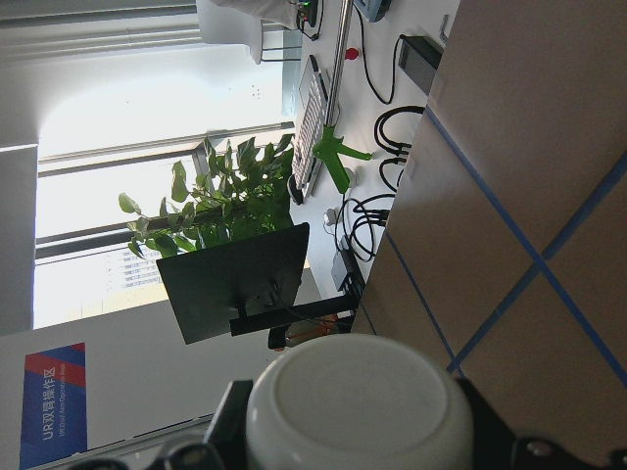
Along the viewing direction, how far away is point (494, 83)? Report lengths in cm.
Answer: 43.3 centimeters
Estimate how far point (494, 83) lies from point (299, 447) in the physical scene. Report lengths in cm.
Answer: 41.9 centimeters
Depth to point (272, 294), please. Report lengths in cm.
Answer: 113.6 centimeters
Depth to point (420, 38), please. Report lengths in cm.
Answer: 65.3 centimeters
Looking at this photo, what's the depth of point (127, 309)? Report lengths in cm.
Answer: 258.1 centimeters
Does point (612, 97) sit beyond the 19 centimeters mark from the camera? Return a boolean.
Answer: True
